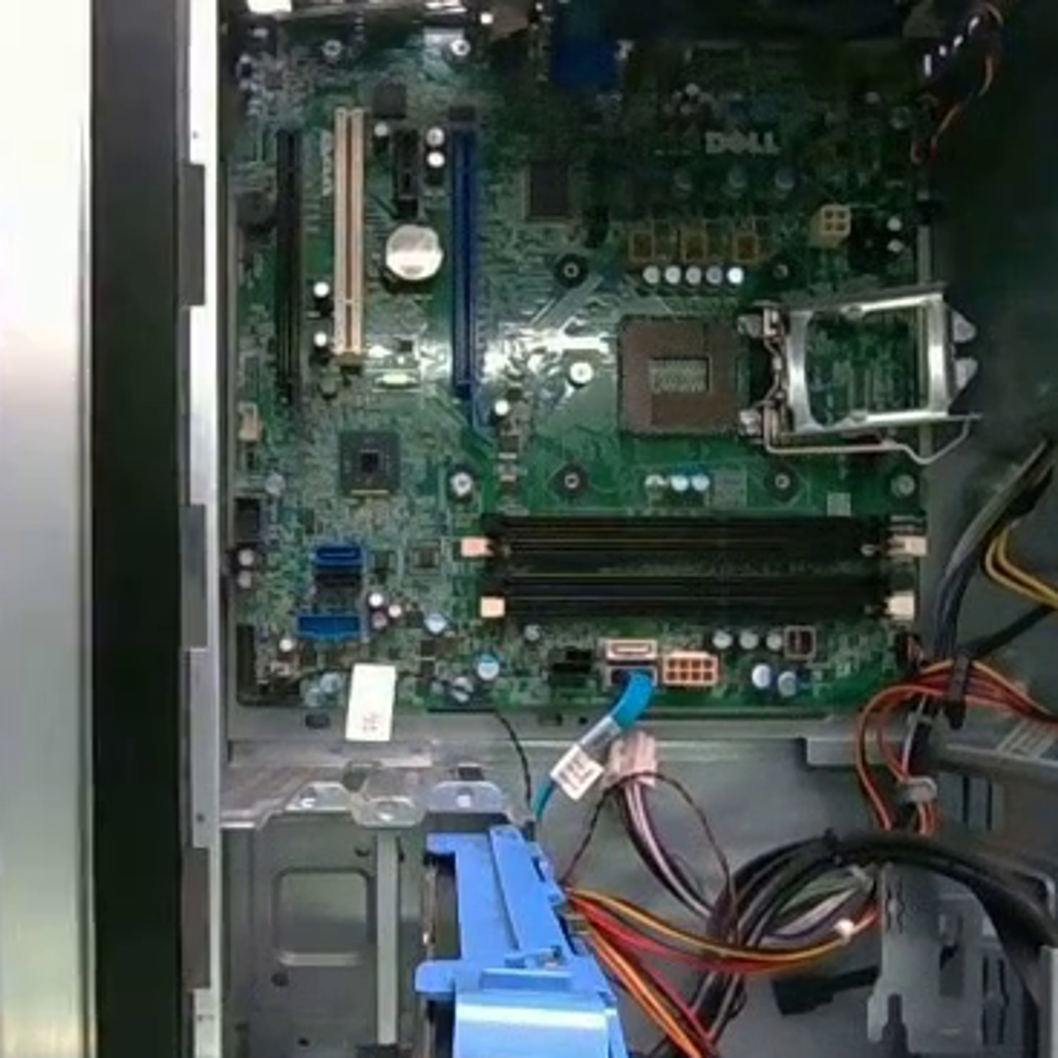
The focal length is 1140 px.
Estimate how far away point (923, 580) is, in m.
0.413
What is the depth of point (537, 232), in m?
0.409
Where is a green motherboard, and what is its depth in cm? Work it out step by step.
Pixel: (508, 488)
Opposite edges: (575, 59), (575, 707)
Size in pixels = 707 - 59 = 648 px
Real size ≈ 23.1 cm
Distance = focal length · real size / size in pixels = 1140 · 23.1 / 648 = 40.6 cm
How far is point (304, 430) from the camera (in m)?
0.406
